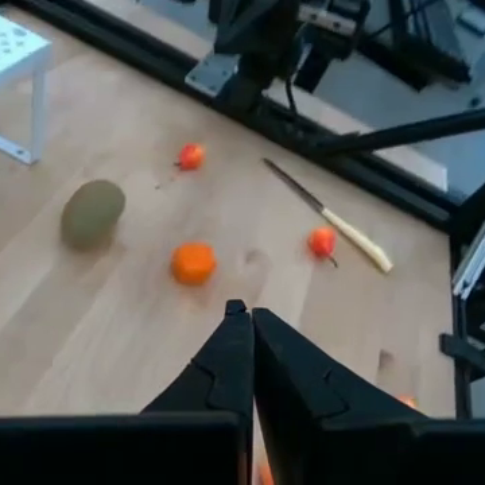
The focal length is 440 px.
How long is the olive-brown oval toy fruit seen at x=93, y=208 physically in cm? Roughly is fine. Roughly 7 cm at its longest.
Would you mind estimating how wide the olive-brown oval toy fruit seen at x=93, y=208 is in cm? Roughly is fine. Around 5 cm, I'd say.
